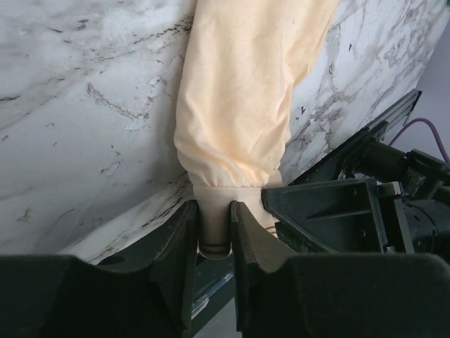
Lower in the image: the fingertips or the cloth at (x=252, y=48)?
In the image, the fingertips appear lower than the cloth at (x=252, y=48).
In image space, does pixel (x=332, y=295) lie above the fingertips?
No.
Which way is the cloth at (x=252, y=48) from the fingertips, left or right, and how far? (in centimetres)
I'd say 1.9 centimetres to the right.
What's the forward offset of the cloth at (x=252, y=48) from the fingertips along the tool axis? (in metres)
It's 0.055 metres.
